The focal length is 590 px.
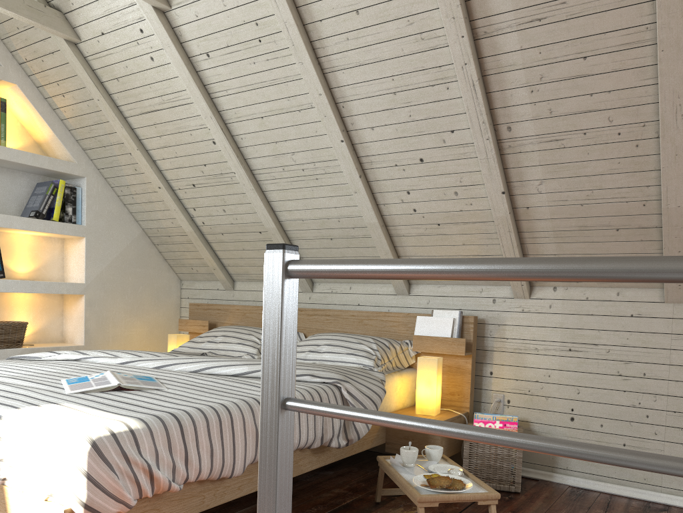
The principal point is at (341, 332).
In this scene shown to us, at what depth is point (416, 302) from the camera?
2929 mm

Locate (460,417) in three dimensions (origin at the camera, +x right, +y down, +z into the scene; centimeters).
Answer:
(53, 37, 261)

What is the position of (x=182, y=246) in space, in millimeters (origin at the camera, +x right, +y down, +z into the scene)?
(-963, -524, 3552)

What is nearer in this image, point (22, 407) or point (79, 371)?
point (22, 407)

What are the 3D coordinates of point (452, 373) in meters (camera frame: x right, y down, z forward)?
(0.52, 0.19, 2.72)

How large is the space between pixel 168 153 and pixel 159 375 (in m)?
1.40

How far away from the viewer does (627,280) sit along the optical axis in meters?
0.52

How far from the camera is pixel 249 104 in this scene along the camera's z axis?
2.51 m

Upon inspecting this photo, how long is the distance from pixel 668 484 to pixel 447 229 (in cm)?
137

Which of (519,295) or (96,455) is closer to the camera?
(96,455)

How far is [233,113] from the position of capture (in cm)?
258

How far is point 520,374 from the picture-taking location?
2652mm

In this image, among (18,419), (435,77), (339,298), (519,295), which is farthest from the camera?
(339,298)

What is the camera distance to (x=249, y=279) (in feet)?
11.5

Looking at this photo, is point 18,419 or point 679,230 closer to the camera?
point 18,419

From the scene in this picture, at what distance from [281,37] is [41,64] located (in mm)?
1424

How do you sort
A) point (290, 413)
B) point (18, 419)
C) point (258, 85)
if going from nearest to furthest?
point (290, 413)
point (18, 419)
point (258, 85)

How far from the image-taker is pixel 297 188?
9.07 feet

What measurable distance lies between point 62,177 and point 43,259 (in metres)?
0.47

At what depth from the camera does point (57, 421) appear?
4.55ft

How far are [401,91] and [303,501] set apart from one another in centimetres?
156

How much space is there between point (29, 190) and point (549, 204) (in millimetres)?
2703

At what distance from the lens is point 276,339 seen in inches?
28.7
